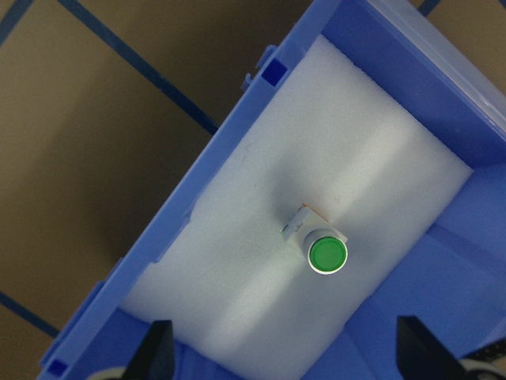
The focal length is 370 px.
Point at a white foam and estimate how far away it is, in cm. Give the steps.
Position in the image: (333, 146)
Endpoints: (207, 356), (396, 103)
Size in the image = sqrt((396 - 207)^2 + (356 - 103)^2) = 316 px
True size: about 28.0 cm
Distance from the camera = focal length * true size / size in the image = 370 * 28.0 / 316 = 32.8 cm
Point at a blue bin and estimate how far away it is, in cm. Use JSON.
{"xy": [448, 283], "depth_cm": 28.0}
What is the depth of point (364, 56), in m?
0.28
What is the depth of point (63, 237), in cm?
30.9
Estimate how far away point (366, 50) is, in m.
0.27
